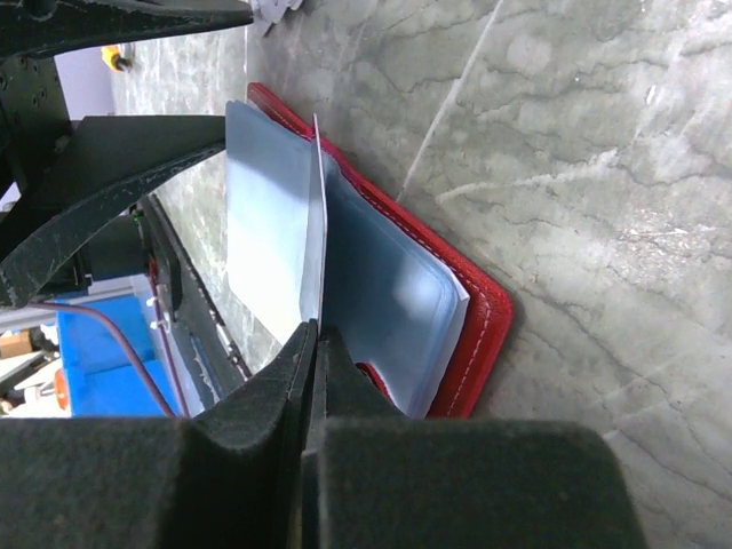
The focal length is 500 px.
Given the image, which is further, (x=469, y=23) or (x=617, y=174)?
(x=469, y=23)

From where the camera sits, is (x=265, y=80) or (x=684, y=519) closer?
(x=684, y=519)

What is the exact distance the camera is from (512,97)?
10.0cm

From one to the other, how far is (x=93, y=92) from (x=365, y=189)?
67.1 cm

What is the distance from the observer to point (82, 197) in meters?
0.172

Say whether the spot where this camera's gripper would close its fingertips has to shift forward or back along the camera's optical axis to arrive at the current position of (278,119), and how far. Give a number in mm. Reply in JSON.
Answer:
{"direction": "forward", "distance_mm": 41}

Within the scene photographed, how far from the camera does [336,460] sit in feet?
0.103

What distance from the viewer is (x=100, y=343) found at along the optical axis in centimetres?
64.3

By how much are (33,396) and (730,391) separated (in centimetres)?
106.7

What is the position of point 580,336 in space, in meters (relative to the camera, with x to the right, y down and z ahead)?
(0.041, 0.012, 0.097)

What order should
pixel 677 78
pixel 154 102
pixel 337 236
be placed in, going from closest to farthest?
pixel 677 78 → pixel 337 236 → pixel 154 102

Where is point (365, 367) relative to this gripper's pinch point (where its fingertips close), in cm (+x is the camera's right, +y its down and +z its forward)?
(1.4, 1.0, 0.2)

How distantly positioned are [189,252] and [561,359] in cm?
34.0

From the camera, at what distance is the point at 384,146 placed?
0.139 metres

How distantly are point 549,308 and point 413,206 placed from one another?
0.047 m

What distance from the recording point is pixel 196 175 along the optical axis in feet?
1.079

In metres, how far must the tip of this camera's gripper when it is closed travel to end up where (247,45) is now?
0.138

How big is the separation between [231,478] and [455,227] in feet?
0.293

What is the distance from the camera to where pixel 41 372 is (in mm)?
1285

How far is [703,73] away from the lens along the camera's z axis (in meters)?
0.072

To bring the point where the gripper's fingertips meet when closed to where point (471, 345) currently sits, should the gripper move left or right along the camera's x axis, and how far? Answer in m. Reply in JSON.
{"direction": "right", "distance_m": 0.039}

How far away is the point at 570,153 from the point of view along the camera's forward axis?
9.2 centimetres

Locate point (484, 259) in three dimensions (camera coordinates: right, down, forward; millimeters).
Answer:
(27, -4, 115)

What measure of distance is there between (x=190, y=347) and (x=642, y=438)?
39.8 centimetres

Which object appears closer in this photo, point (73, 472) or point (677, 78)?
point (73, 472)

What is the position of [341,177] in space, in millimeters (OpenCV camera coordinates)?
(-8, -30, 153)

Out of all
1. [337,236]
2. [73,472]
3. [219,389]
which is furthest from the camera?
[219,389]
